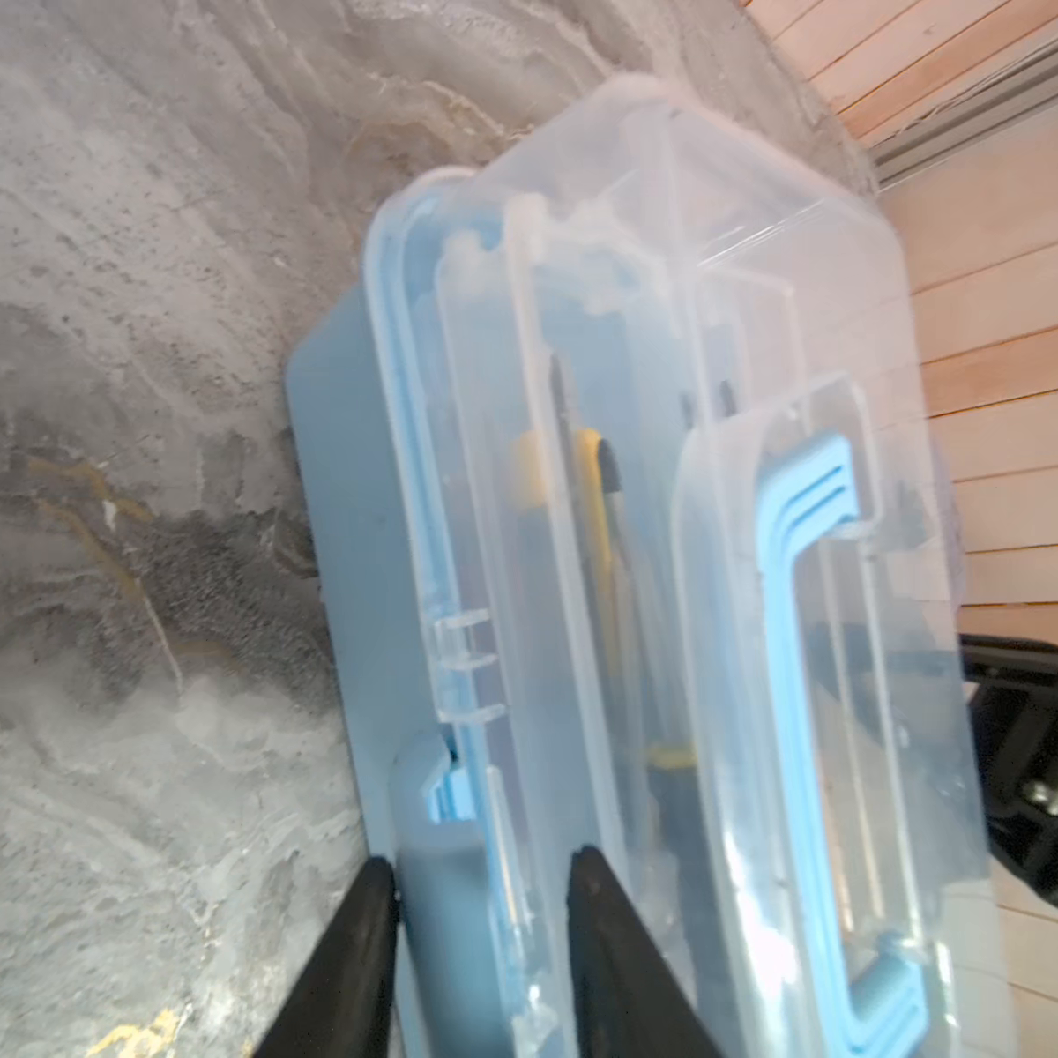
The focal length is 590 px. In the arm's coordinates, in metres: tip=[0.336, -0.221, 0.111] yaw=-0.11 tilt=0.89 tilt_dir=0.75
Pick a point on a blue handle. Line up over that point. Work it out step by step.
Blue handle: pixel (872, 1011)
Where the gripper would land: (257, 786)
Error right in the picture ≈ 0.088 m
Error up in the picture ≈ -0.036 m
Picture right, in the arm's axes = (cos(yaw), sin(yaw)) = (cos(-0.11), sin(-0.11)) = (0.994, -0.110)
Picture up, in the arm's axes = (-sin(yaw), cos(yaw)) = (0.110, 0.994)
Move = error right × picture right + error up × picture up = 0.088 × (0.994, -0.110) + (-0.036) × (0.110, 0.994) = (0.084, -0.045) m
Target = tip + move = (0.336, -0.221) + (0.084, -0.045) = (0.420, -0.266) m
Length of the move = √(0.084² + (-0.045)²) = 0.095 m
Lined up before the move (within 0.02 m)? 0.095 ≥ 0.02, so no
